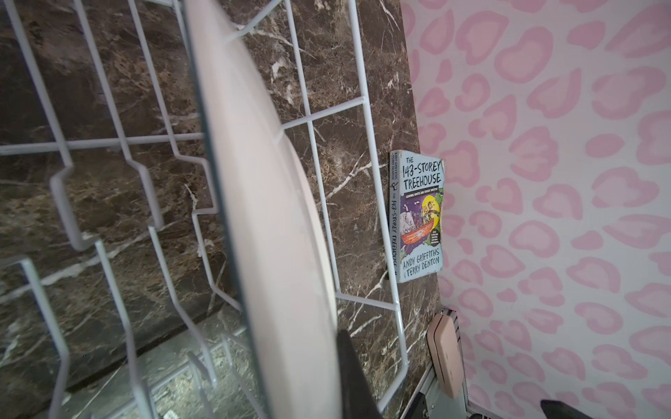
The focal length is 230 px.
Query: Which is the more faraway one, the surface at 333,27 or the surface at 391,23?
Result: The surface at 391,23
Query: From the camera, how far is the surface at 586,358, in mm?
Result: Roughly 451 millimetres
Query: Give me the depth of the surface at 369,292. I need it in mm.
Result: Roughly 350 millimetres
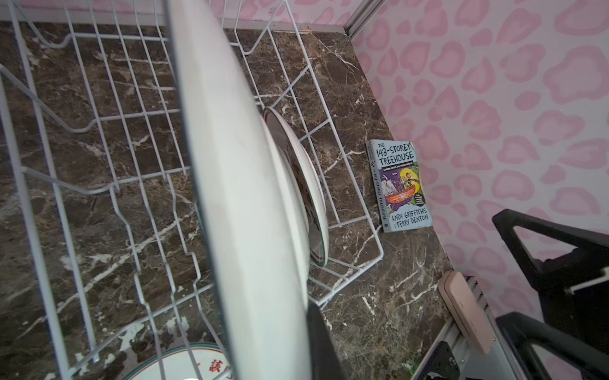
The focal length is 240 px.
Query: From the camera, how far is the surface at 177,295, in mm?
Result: Roughly 297 millimetres
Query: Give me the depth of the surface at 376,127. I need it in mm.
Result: Roughly 601 millimetres
